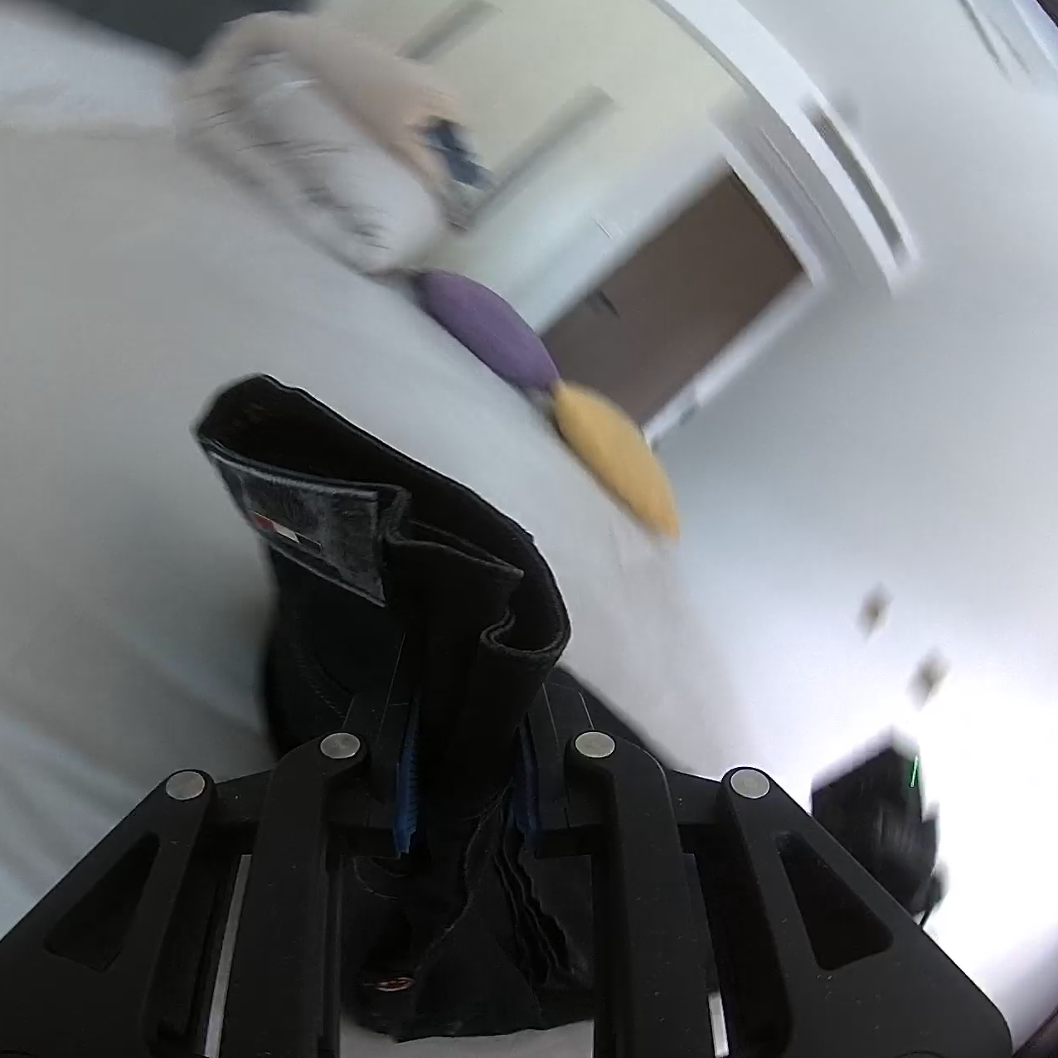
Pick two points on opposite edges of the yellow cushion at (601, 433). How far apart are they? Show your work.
Physical span ≈ 45.6 cm
Edge pixels: (557, 382), (678, 523)
Apparent span = √((678 - 557)² + (523 - 382)²) = 186 px
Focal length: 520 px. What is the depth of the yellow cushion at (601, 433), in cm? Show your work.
Distance from the camera = focal length · physical span / apparent span = 520 · 45.6 / 186 = 127.5 cm
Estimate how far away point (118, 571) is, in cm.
20.8
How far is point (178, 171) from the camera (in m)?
0.63
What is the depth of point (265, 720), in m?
0.22
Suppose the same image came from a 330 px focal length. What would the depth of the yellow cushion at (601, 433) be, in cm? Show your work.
Distance from the camera = focal length · physical span / apparent span = 330 · 45.6 / 186 = 80.9 cm
